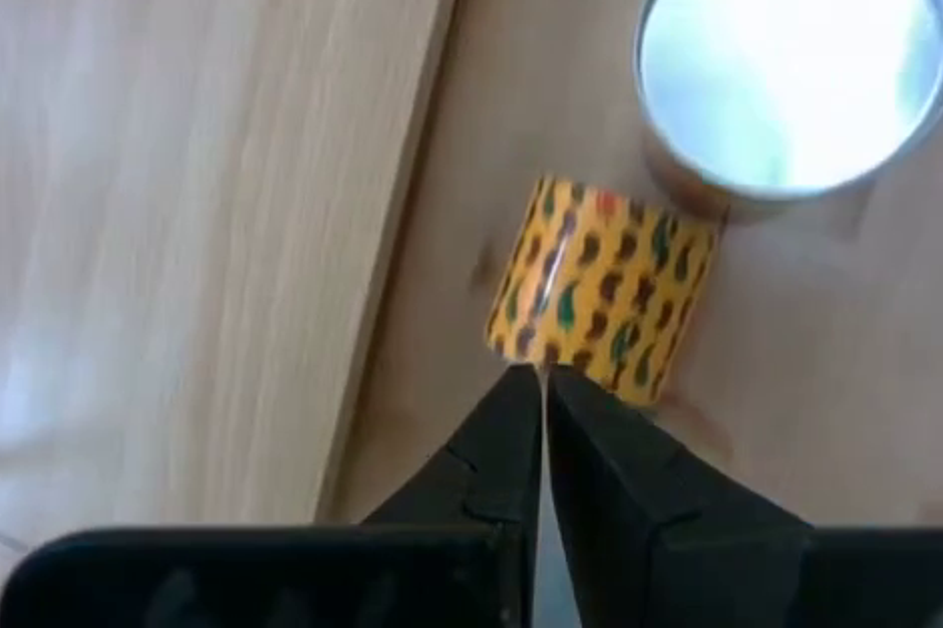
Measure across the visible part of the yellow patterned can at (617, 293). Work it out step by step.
Actual span ≈ 6.0 cm
Endpoints: (513, 255), (686, 318)
Apparent span = sqrt((686 - 513)^2 + (318 - 255)^2) = 184 px
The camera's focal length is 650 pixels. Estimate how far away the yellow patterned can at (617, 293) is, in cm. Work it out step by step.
Depth = focal length * actual span / apparent span = 650 * 6.0 / 184 = 21.2 cm
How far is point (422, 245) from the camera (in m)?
0.268
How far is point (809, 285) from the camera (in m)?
0.230
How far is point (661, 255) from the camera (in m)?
0.197
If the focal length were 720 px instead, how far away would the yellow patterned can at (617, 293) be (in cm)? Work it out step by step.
Depth = focal length * actual span / apparent span = 720 * 6.0 / 184 = 23.5 cm
